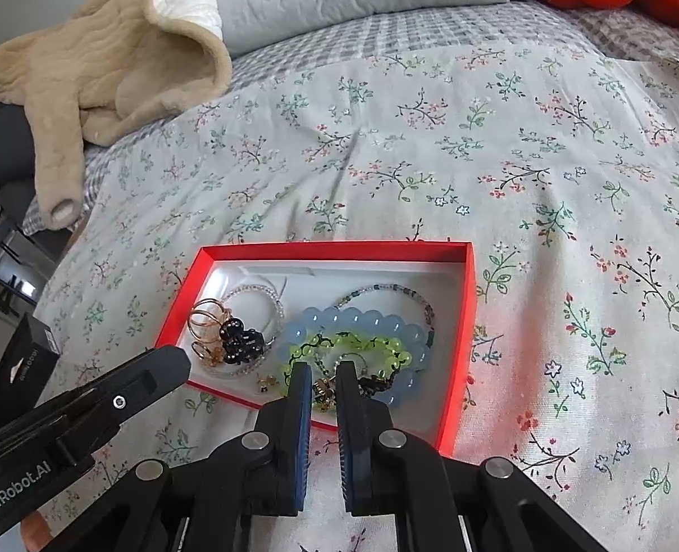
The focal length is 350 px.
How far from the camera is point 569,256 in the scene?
0.183m

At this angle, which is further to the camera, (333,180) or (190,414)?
(333,180)

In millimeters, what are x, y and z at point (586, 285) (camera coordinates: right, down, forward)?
(150, 5, 171)

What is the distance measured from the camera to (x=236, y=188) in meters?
0.389

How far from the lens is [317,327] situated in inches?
6.91

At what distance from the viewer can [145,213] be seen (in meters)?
0.435

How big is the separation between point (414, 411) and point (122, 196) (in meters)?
0.649

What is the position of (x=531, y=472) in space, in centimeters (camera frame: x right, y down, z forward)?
(9.5, 9.5, 13.0)

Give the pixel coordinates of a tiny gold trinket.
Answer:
(323,390)

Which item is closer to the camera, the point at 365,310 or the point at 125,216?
the point at 365,310

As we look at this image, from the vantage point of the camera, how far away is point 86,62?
0.671 meters

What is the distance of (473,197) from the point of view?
0.238 metres

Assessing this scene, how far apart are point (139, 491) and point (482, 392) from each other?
16.6 cm

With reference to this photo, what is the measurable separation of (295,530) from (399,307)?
135 millimetres

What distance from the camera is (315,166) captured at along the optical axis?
0.358 meters

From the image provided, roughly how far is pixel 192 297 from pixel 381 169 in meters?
0.192

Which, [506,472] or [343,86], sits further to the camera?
[343,86]

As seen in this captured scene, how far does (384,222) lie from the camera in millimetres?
252
